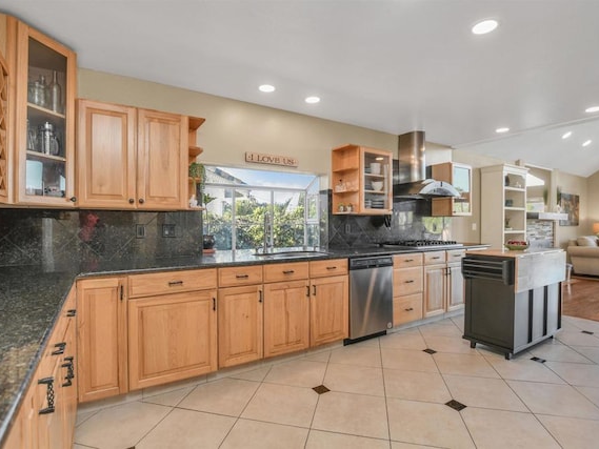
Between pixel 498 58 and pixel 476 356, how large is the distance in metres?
2.49

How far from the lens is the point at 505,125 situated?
166 inches

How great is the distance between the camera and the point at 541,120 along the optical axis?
4010 mm

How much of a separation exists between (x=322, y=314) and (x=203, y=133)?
6.58ft

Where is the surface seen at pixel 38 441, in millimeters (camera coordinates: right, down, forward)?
(-722, 599, 890)

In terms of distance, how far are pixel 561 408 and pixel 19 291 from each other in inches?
127

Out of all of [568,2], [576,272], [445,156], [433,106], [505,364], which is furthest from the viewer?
[576,272]

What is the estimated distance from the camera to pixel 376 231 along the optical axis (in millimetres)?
4296

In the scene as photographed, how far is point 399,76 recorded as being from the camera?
9.05 feet

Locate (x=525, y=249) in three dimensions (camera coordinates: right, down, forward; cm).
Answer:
(224, 25, 333)

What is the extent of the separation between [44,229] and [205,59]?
5.64 ft

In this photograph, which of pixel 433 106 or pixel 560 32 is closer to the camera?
pixel 560 32

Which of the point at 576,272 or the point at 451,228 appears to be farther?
the point at 576,272

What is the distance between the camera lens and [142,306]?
2.18 metres

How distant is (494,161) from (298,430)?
20.2ft

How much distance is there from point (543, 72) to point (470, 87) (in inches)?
20.9

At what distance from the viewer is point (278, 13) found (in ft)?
6.27

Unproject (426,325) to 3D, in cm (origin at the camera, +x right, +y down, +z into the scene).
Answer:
(151, 120, 395)

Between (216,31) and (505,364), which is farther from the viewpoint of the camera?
(505,364)

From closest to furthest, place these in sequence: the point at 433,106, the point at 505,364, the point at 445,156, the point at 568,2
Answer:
the point at 568,2 < the point at 505,364 < the point at 433,106 < the point at 445,156

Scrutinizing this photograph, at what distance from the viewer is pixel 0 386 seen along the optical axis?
0.67 meters

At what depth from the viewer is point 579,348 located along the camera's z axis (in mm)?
3236

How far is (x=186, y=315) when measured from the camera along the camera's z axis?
2323 millimetres
